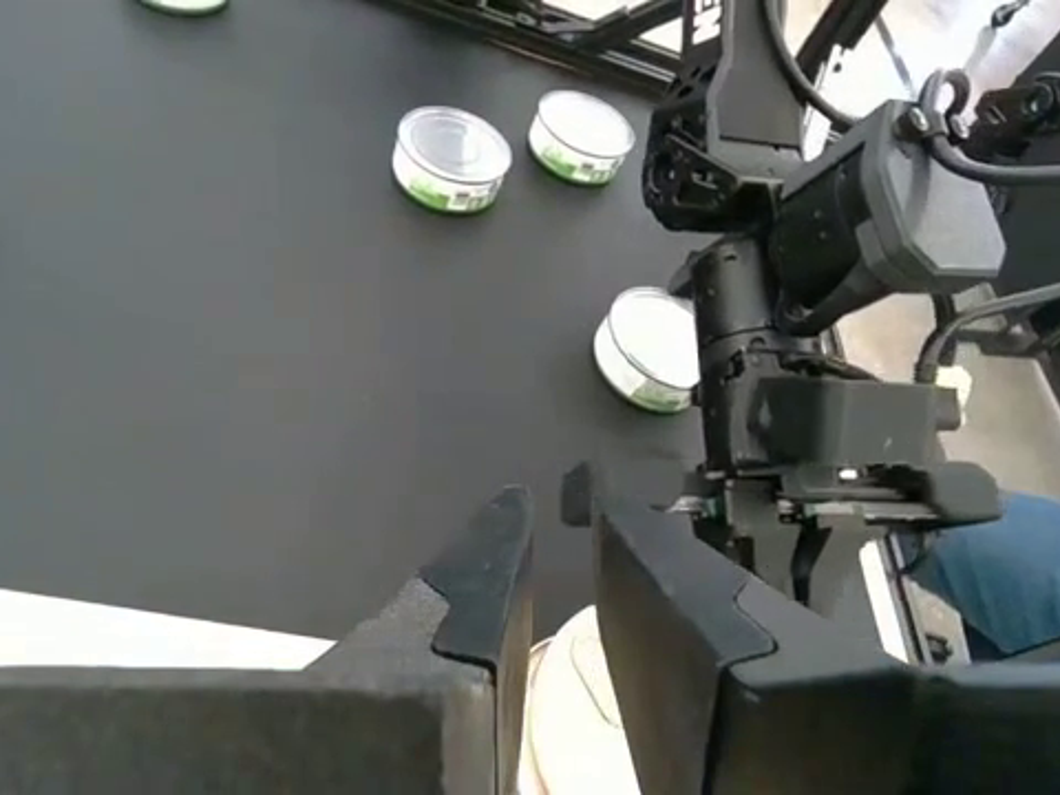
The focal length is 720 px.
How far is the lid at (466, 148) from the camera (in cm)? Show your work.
Actual size ≈ 8.2 cm
Edges: (401, 127), (508, 162)
Size in pixels = √((508 - 401)² + (162 - 127)²) = 113 px
Depth = focal length × actual size / size in pixels = 720 × 8.2 / 113 = 52.2 cm
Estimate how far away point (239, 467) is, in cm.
37.6
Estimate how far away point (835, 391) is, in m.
0.261
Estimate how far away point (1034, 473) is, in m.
1.867
